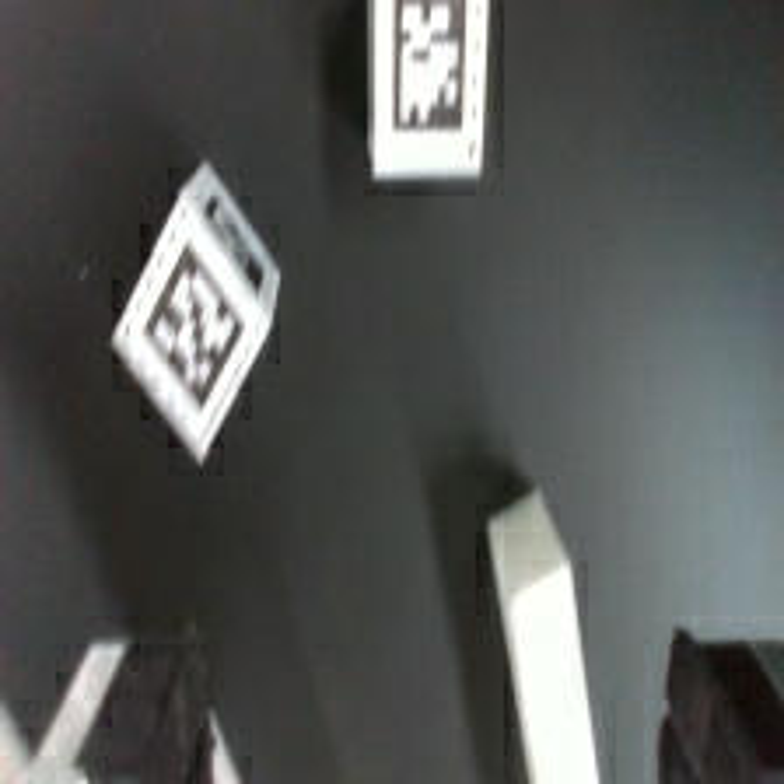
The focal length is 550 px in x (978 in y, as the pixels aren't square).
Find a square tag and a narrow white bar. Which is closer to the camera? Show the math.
Square tag: at (201, 313), depth ≈ 15.6 cm
Narrow white bar: at (533, 582), depth ≈ 18.6 cm
Depths: 15.6 < 18.6
Answer: square tag
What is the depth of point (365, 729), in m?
0.226
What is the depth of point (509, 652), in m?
0.227
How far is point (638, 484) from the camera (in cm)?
22.0
